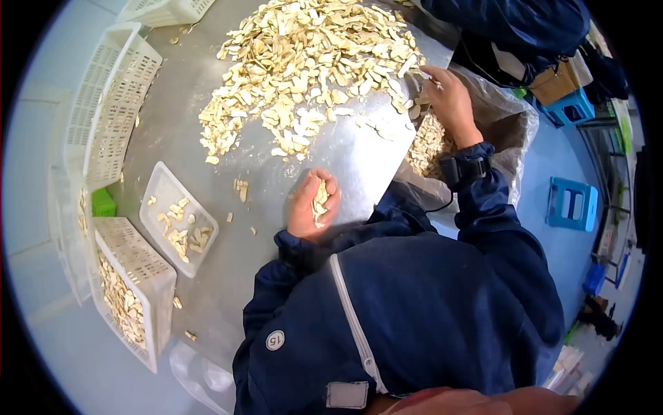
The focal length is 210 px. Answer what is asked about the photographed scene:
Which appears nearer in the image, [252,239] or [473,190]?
[473,190]

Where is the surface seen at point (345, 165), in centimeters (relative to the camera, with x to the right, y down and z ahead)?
(3.8, -6.7, 40.8)

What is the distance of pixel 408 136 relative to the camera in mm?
389

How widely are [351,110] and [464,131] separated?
0.711 feet

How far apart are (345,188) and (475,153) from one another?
252 mm

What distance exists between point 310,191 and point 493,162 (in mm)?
547

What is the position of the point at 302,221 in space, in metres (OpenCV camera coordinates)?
(-0.041, 0.037, 0.366)

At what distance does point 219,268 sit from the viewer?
0.465 metres

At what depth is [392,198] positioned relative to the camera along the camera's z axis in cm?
50.4

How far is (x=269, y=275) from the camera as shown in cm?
38.1

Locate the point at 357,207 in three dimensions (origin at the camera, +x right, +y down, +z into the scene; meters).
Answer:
(0.062, 0.014, 0.420)

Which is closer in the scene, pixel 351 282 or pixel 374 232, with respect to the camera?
pixel 351 282

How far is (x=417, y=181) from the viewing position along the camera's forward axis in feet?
1.606

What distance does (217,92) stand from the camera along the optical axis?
39.3cm

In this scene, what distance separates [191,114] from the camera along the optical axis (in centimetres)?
41.8

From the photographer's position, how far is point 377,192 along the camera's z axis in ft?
1.350

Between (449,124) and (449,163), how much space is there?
0.068m

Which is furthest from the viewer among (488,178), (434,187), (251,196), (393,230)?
(434,187)

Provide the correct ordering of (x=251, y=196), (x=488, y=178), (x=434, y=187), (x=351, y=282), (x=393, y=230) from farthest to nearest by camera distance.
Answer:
1. (x=434, y=187)
2. (x=251, y=196)
3. (x=393, y=230)
4. (x=488, y=178)
5. (x=351, y=282)

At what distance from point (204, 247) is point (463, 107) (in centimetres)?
61.6

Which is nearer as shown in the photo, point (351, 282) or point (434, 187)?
point (351, 282)

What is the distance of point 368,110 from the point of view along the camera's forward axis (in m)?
0.388

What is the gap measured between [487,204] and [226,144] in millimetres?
522
